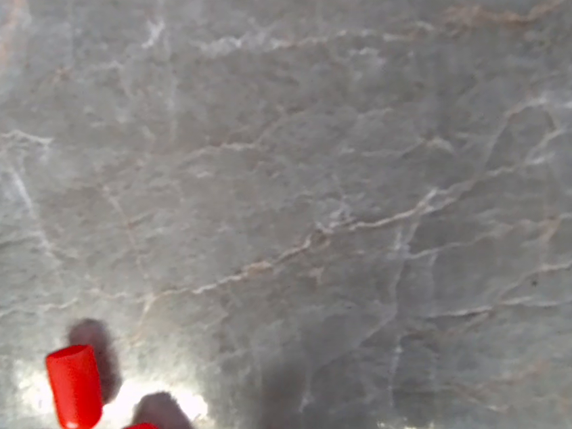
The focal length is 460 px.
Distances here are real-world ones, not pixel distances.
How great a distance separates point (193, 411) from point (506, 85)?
92mm

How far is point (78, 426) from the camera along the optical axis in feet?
0.319

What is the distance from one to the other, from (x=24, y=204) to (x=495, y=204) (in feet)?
0.326

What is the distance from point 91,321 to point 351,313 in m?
0.059

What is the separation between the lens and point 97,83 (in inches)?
3.66

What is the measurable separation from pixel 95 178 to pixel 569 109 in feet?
0.313

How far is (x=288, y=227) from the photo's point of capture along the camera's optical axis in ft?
0.315

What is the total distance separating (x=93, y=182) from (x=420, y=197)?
6.8cm

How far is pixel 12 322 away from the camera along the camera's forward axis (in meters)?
0.103

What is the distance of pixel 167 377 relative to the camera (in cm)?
10.3

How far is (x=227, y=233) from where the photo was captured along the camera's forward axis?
0.318 feet

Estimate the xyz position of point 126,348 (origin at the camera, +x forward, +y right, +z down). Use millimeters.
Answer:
(102, -37, 29)

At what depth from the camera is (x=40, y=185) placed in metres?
0.097

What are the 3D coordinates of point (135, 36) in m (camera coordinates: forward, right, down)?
(0.091, -0.030, -0.033)

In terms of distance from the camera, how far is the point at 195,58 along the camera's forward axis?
0.299 feet

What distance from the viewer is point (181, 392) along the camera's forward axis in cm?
10.3

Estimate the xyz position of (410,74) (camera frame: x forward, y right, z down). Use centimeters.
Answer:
(9.0, 2.4, -2.5)
